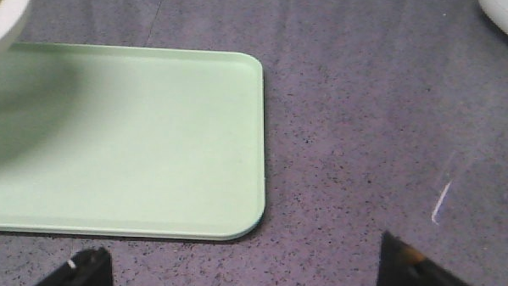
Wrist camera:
Q1. After flipping this image so left swaps with right, is the tray near (92, 139) on the left or right?
A1. right

Q2. If you cut the photo in half but wanted to keep the part of the tray near (92, 139), which half would you throw away, right or left?
A2. right

